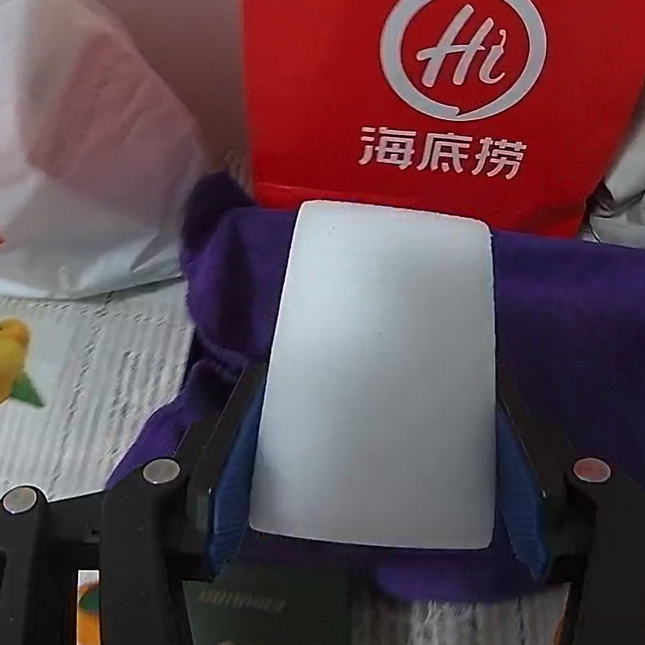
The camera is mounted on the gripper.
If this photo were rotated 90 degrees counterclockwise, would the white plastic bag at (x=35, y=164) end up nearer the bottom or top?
bottom

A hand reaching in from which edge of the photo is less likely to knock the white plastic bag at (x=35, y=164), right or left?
right

